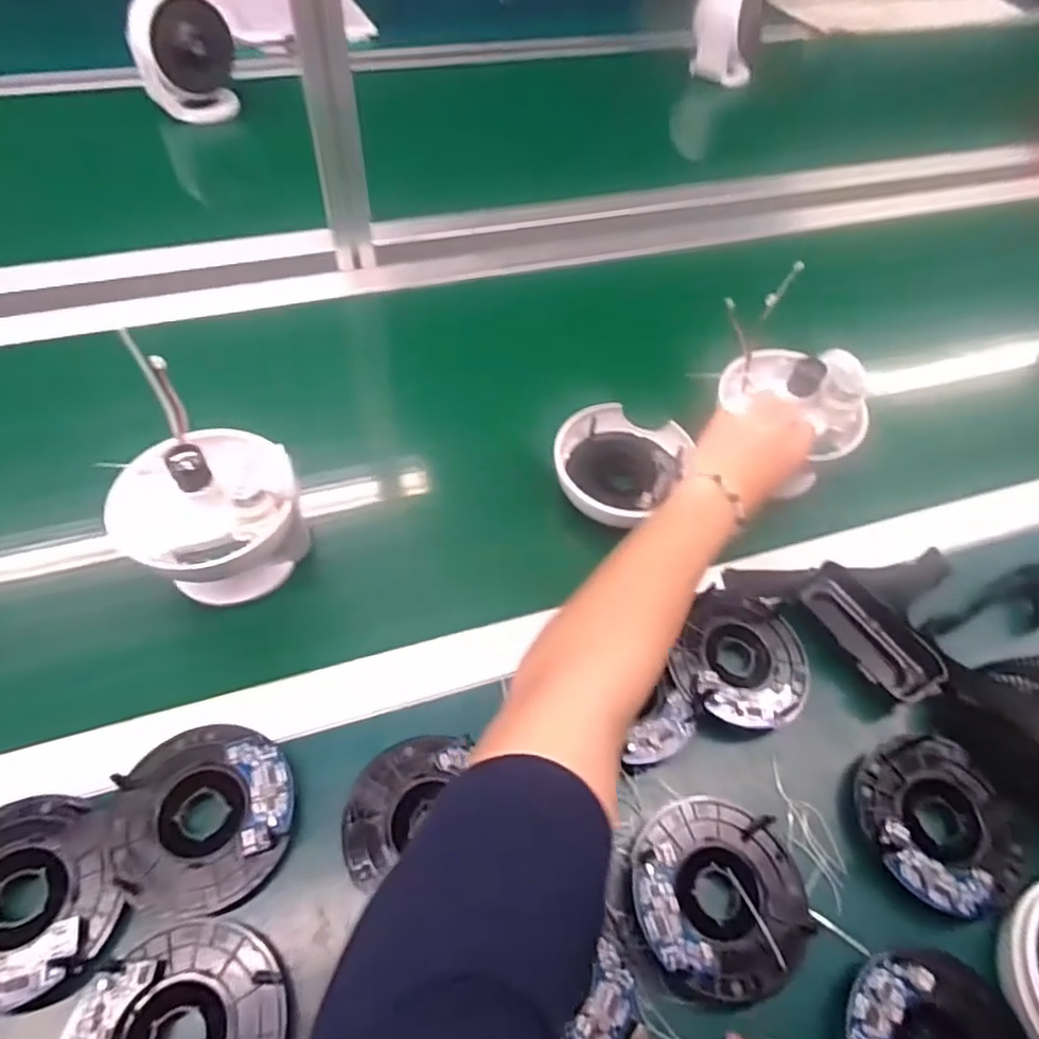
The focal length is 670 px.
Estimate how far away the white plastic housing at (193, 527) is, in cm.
47.5
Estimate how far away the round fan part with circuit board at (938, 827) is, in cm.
42.7
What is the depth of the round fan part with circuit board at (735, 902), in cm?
39.4
